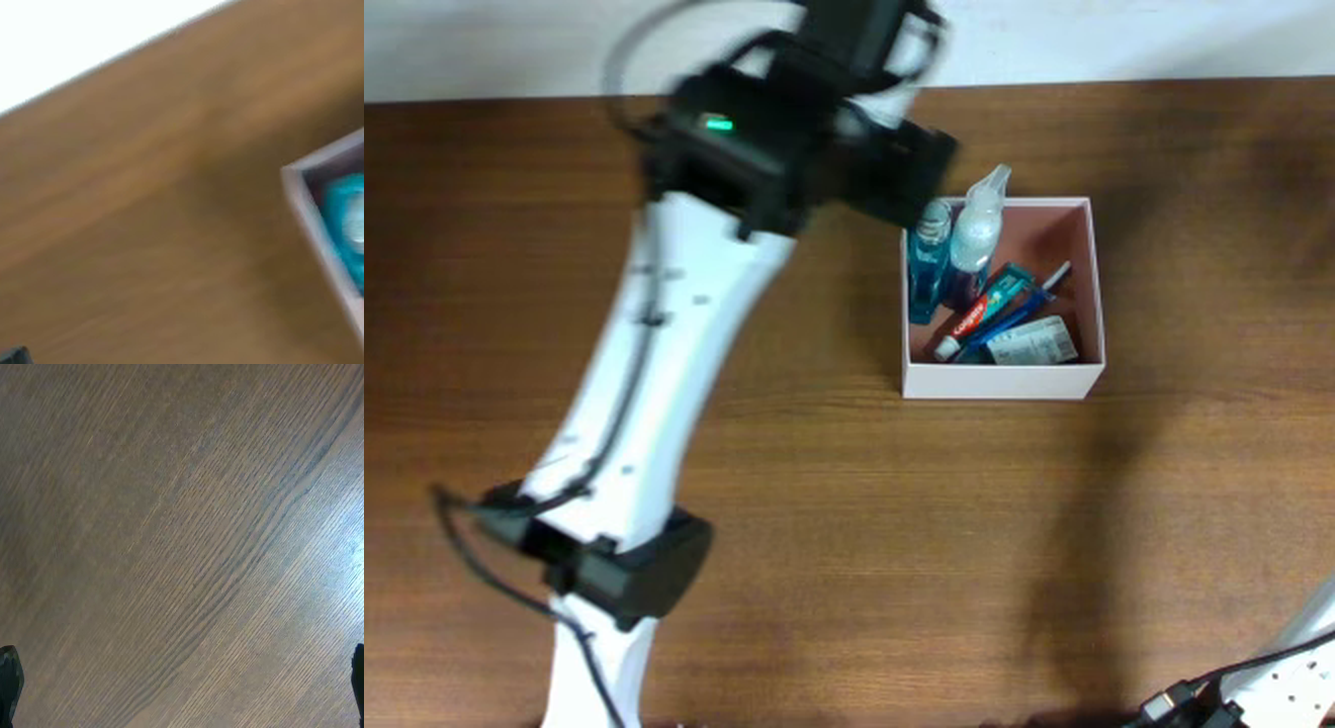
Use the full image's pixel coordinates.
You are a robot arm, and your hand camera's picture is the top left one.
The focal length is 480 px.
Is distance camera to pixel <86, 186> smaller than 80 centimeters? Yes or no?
Yes.
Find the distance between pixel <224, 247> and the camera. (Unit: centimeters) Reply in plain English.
The estimated depth of pixel <224, 247> from the camera is 43.1 centimeters.
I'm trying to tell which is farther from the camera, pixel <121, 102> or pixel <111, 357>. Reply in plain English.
As for pixel <121, 102> and pixel <111, 357>, the farther away is pixel <121, 102>.
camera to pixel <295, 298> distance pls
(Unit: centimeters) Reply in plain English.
In this image, the depth of pixel <295, 298> is roughly 40.4 centimeters.
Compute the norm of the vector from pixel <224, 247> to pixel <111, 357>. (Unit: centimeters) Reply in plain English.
In the real scene, pixel <224, 247> and pixel <111, 357> are separated by 13.6 centimeters, point to point.
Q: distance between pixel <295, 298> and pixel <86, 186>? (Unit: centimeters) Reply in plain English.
A straight line from pixel <295, 298> to pixel <86, 186> would be 22.2 centimeters long.
